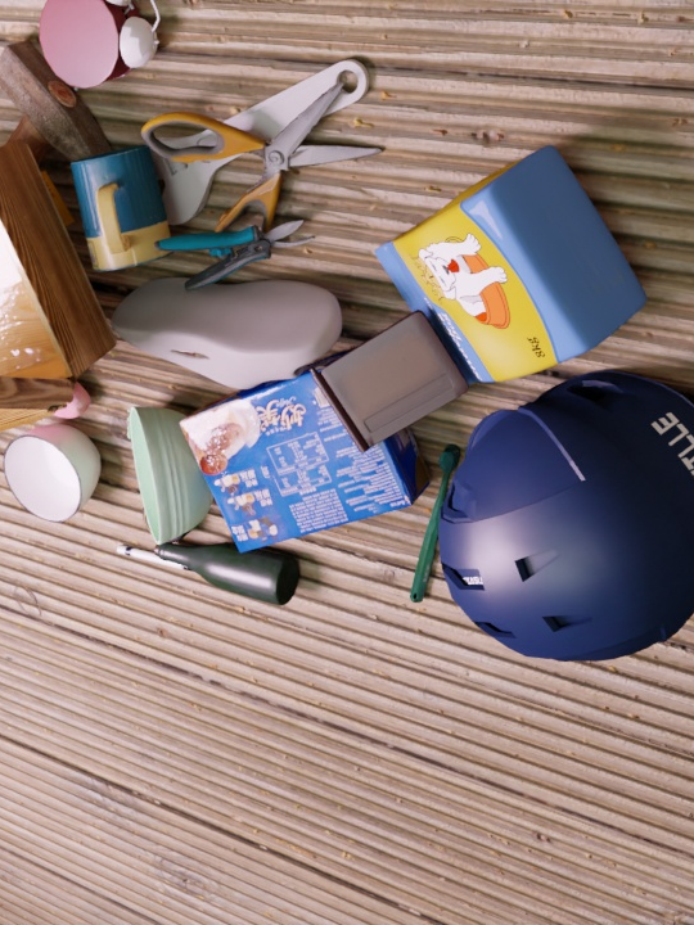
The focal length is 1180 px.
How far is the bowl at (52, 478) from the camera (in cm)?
139.4
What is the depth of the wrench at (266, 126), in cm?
110.4
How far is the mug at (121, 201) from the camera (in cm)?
113.0
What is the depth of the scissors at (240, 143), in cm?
109.3
